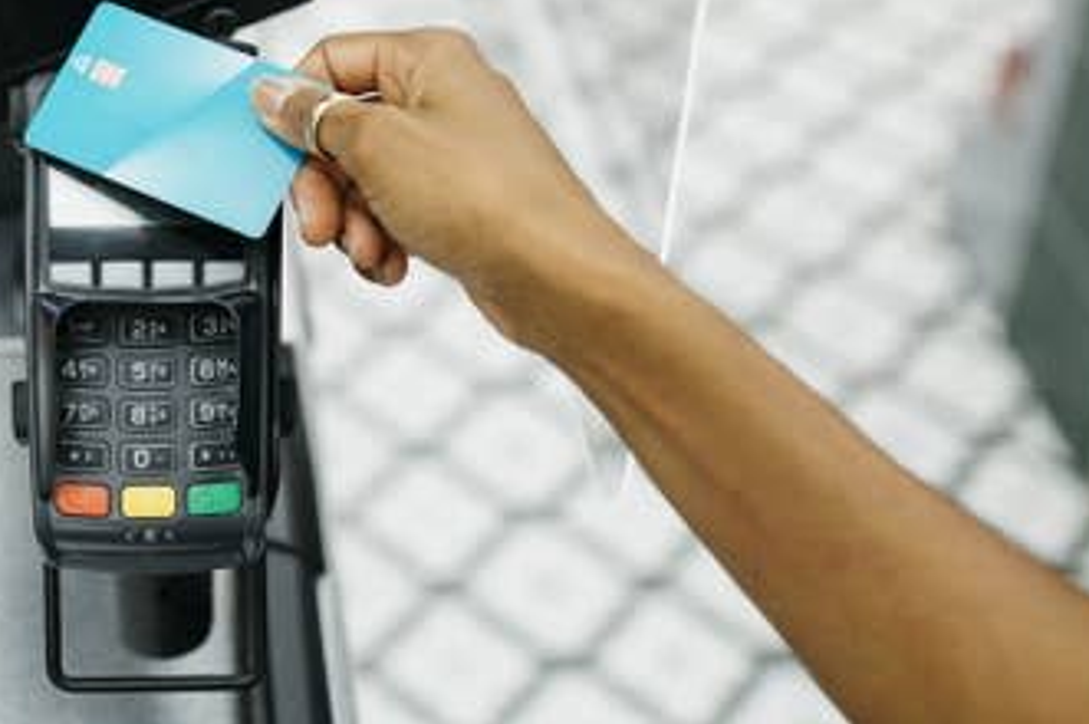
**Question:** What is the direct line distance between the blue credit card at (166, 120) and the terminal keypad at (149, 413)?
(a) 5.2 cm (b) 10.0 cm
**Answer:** (b)

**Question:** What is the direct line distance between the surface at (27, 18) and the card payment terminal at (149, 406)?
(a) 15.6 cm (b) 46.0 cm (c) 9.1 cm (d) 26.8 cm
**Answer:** (a)

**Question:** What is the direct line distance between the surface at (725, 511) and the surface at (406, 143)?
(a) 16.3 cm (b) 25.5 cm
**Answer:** (a)

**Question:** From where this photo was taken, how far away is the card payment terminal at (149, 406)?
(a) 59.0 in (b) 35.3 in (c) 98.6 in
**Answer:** (b)

